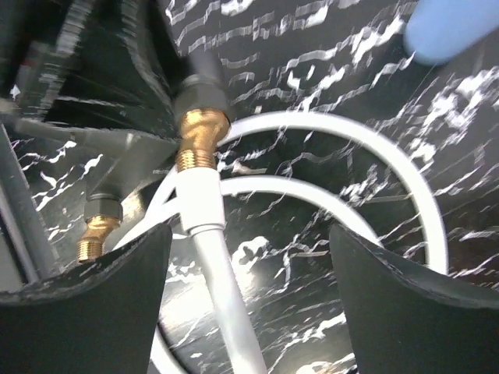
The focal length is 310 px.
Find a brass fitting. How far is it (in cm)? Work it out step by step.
Pixel: (203, 126)
Edges: (200, 166), (206, 109)
Size in pixels = √((206 - 200)² + (166 - 109)²) = 57 px
Actual size ≈ 2.9 cm
Depth = focal length · actual size / size in pixels = 310 · 2.9 / 57 = 15.8 cm
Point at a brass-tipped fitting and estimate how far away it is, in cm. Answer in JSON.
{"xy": [101, 226], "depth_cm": 24.5}
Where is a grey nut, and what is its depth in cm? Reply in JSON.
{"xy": [99, 206], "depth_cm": 24.4}
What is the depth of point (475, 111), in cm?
30.4
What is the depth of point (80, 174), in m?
0.323
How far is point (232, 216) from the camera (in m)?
0.308
